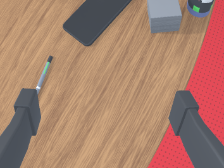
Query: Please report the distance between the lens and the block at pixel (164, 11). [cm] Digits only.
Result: 29.6
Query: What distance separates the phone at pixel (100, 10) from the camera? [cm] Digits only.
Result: 36.3
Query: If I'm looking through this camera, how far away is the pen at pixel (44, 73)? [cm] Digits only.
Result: 35.1
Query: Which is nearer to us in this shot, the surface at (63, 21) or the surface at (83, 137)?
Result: surface at (83, 137)
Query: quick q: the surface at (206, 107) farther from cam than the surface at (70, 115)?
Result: yes
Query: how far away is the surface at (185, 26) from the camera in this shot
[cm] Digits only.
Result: 33.6
